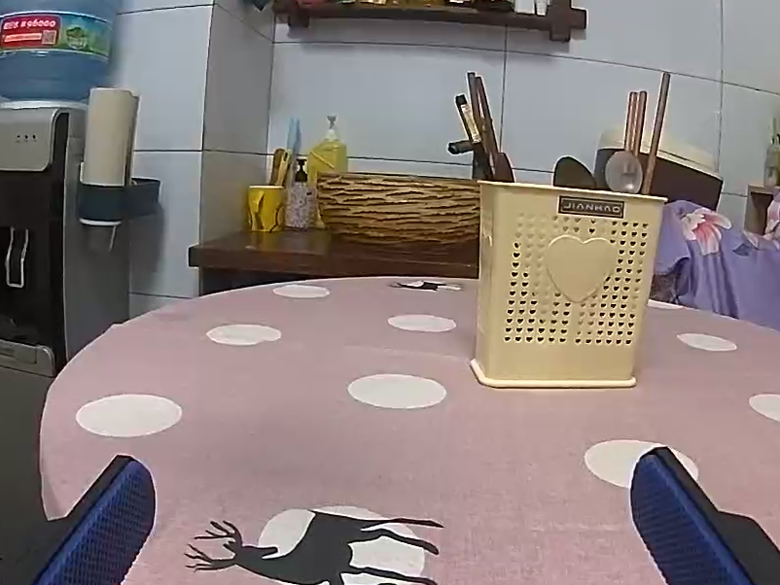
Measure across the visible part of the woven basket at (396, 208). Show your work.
True span ~ 12.8 cm
Edges: (396, 243), (400, 174)
Span in the image = sqrt((400 - 396)**2 + (243 - 174)**2) = 69 px
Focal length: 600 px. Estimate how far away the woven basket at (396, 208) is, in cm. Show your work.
Depth = focal length * true span / span in the image = 600 * 12.8 / 69 = 111.3 cm
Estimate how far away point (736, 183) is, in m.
1.410
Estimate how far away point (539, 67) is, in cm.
141.2
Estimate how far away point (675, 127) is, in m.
1.403
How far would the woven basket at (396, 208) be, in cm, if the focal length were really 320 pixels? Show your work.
Depth = focal length * true span / span in the image = 320 * 12.8 / 69 = 59.4 cm
